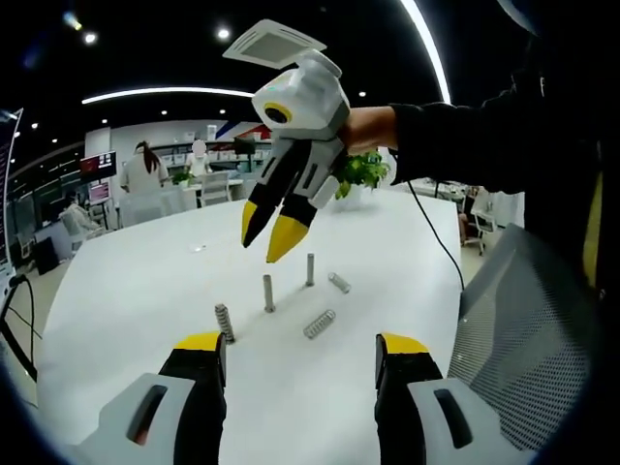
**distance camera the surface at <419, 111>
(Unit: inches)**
The surface at <419, 111> has a depth from the camera of 7 inches.

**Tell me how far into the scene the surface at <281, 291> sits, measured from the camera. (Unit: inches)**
The estimated depth of the surface at <281, 291> from the camera is 13 inches.

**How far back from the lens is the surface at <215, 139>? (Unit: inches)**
The surface at <215, 139> has a depth from the camera of 193 inches.

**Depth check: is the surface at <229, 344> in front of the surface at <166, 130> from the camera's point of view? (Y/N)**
Y

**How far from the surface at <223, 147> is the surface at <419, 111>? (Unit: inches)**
As the crow flies, the surface at <419, 111> to the surface at <223, 147> is 237 inches.

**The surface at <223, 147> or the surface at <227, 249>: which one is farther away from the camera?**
Of the surface at <223, 147> and the surface at <227, 249>, the more distant from the viewpoint is the surface at <223, 147>.

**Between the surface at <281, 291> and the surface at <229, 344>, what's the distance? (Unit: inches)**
Measured point to point, the surface at <281, 291> and the surface at <229, 344> are 5 inches apart.

